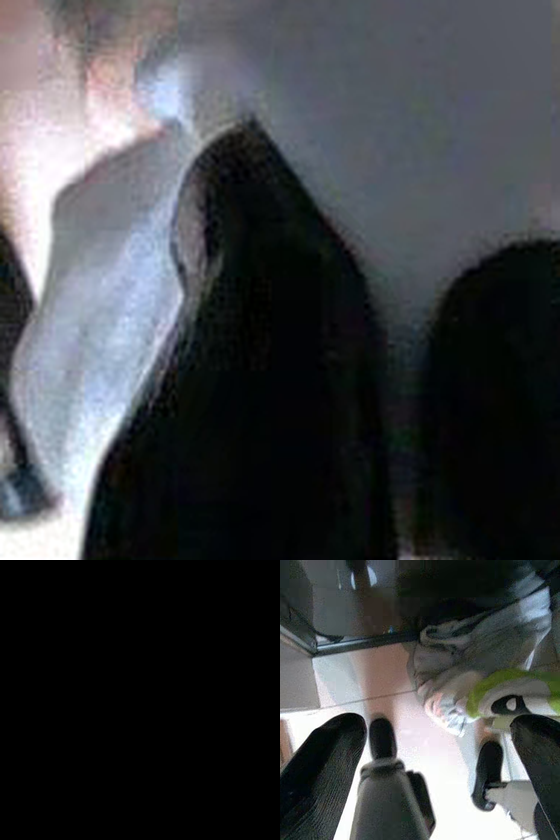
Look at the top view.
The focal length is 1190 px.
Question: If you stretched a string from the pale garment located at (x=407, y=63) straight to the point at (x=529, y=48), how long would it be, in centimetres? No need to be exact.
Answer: 1 centimetre.

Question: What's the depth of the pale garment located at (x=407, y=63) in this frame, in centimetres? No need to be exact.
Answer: 10 centimetres.

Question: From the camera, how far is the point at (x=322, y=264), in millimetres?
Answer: 76 millimetres.

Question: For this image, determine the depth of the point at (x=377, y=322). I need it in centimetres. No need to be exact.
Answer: 8 centimetres.

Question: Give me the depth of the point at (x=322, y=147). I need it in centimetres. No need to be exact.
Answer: 9 centimetres.

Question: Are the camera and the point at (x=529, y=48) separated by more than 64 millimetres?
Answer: Yes.

